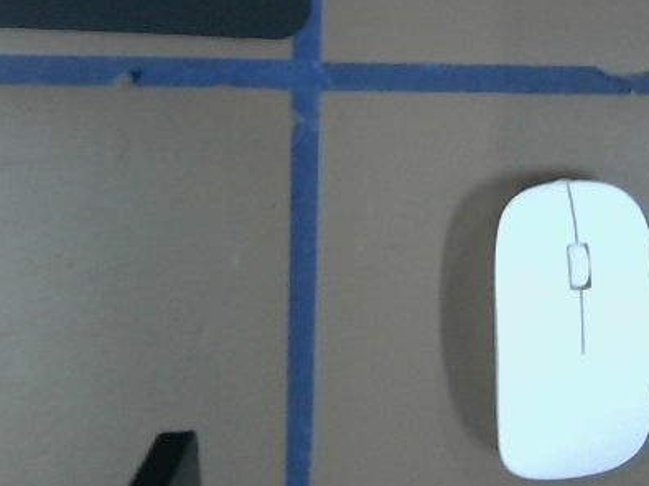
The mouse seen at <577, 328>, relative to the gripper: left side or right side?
With respect to the fingers, the mouse seen at <577, 328> is located on the right.

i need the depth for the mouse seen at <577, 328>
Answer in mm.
The mouse seen at <577, 328> sits 262 mm from the camera.

